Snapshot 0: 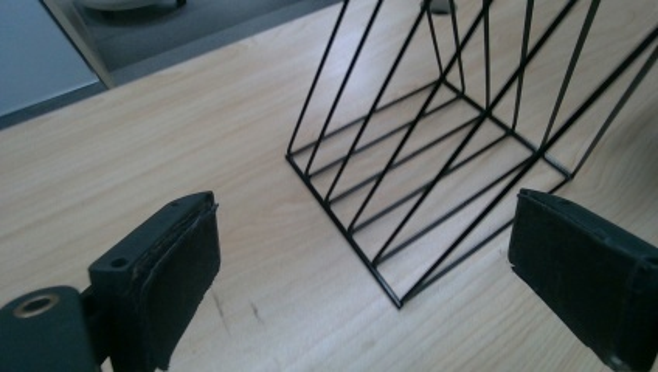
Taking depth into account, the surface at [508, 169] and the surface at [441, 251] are 10.4 centimetres apart.
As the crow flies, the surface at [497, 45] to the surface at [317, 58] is 21.2 centimetres.
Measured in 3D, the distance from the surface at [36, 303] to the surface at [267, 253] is 20.1 centimetres.
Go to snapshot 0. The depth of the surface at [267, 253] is 25.5 centimetres.
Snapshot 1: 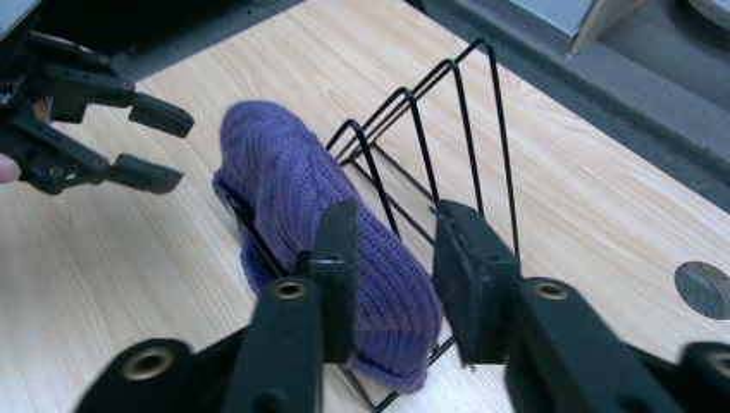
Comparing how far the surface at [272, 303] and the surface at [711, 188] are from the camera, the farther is the surface at [711, 188].
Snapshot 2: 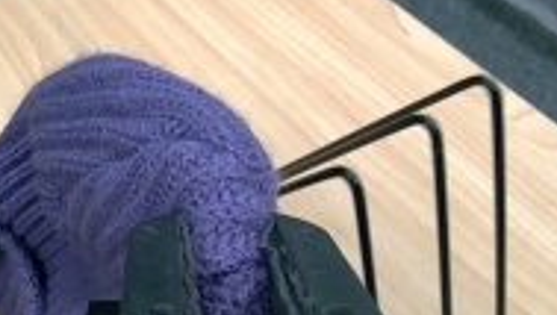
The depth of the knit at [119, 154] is 13.7 centimetres.
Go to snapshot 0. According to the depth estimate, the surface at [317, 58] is 38.6 centimetres from the camera.
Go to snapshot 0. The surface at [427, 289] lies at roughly 23.7 centimetres from the camera.
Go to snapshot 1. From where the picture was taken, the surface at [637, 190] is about 35.4 centimetres away.
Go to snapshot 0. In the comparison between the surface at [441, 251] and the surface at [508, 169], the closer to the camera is the surface at [441, 251].
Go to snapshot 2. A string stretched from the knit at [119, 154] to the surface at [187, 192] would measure 2.8 centimetres.
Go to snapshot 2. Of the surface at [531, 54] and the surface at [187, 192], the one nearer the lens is the surface at [187, 192].
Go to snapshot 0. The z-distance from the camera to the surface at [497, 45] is 39.4 centimetres.
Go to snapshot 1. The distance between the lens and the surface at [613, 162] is 37.0 centimetres.
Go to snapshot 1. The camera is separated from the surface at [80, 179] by 21.5 centimetres.
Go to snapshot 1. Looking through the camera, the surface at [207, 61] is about 45.7 centimetres away.
